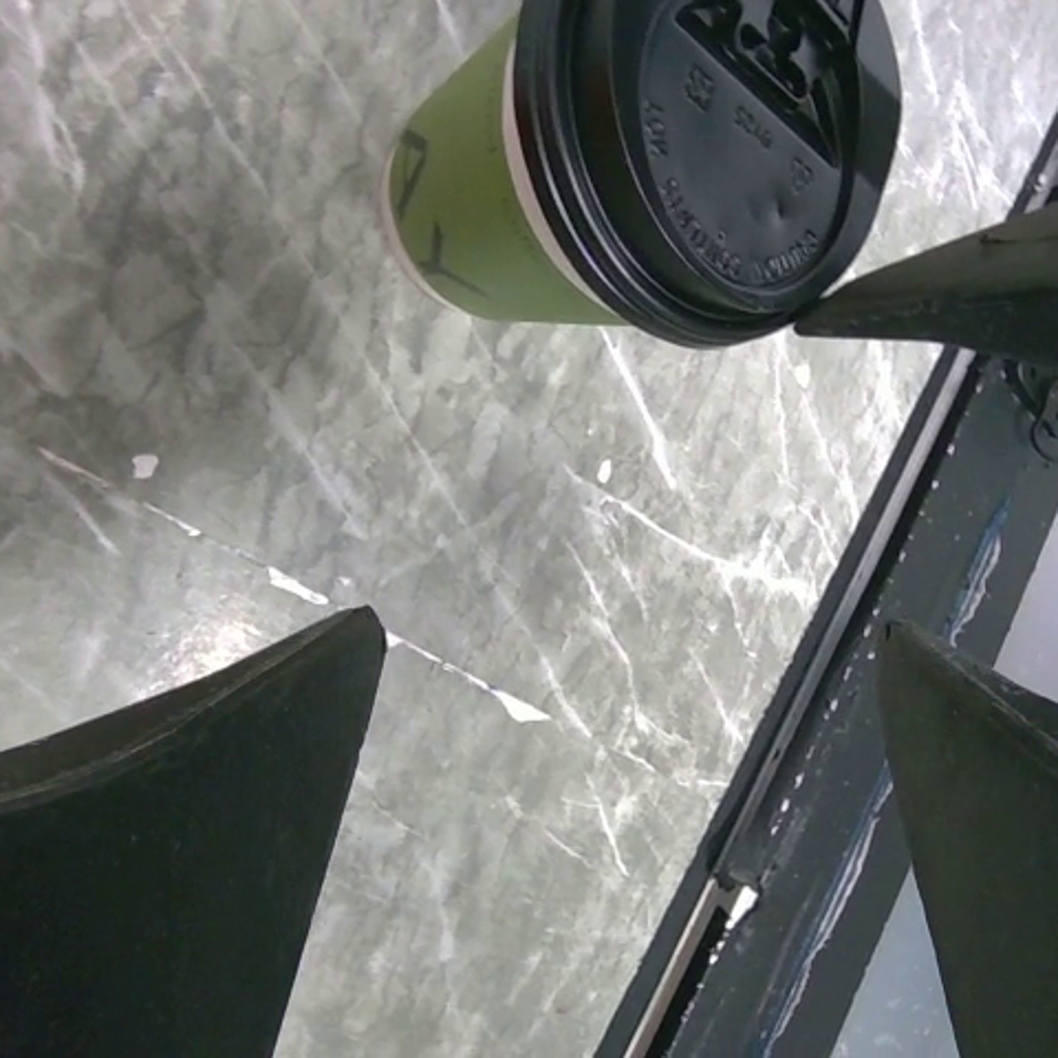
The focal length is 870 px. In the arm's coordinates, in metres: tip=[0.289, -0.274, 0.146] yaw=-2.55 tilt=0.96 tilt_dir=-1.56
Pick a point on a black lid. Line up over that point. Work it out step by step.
Black lid: pixel (708, 137)
Spot straight below the gripper: (361, 548)
Gap right in the picture ≈ 0.025 m
Gap up in the picture ≈ 0.089 m
Picture right, in the arm's axes = (cos(yaw), sin(yaw)) = (cos(-2.55), sin(-2.55)) = (-0.830, -0.558)
Picture up, in the arm's axes = (-sin(yaw), cos(yaw)) = (0.558, -0.830)
Move = gap right × picture right + gap up × picture up = 0.025 × (-0.830, -0.558) + 0.089 × (0.558, -0.830) = (0.029, -0.088) m
New position = tip + move = (0.289, -0.274) + (0.029, -0.088) = (0.318, -0.362) m
Length of the move = √(0.029² + (-0.088)²) = 0.093 m
Lined up to begin with (within 0.02 m)? 0.093 ≥ 0.02, so no
